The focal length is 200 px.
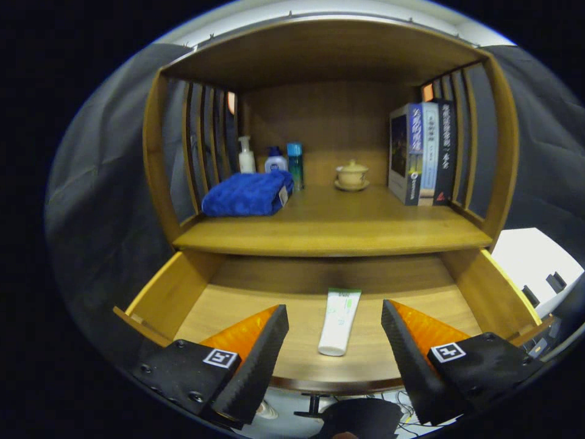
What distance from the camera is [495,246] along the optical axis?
191 millimetres

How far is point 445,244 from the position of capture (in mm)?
217

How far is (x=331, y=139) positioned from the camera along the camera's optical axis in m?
0.55

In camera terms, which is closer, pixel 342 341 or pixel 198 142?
pixel 342 341

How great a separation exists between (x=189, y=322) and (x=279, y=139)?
0.60 meters

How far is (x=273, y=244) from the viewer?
11.33 inches

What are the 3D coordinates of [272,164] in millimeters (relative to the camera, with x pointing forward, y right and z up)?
(565, -63, 182)

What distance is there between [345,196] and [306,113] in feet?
1.07

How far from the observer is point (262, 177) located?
1.614 feet

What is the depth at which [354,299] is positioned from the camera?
287 millimetres

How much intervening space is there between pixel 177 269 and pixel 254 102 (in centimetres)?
59.1

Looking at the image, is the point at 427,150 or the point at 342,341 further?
the point at 427,150

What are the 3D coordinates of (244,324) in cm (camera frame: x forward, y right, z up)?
(11.2, -3.6, -7.7)

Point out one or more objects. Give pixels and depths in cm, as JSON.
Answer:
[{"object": "wooden countertop", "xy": [334, 228], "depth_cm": 31.2}, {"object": "white tube", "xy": [338, 322], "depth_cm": 24.8}, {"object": "saucer", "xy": [358, 188], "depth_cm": 50.4}, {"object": "white pump bottle", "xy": [246, 157], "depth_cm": 57.6}, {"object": "blue-capped bottle", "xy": [275, 160], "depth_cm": 56.0}, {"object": "open drawer", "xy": [181, 292], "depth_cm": 31.4}]

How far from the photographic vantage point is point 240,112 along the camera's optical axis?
56.0 centimetres

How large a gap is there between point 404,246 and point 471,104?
355 millimetres

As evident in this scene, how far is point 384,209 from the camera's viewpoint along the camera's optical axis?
1.213 feet

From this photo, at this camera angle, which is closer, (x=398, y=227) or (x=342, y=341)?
(x=342, y=341)
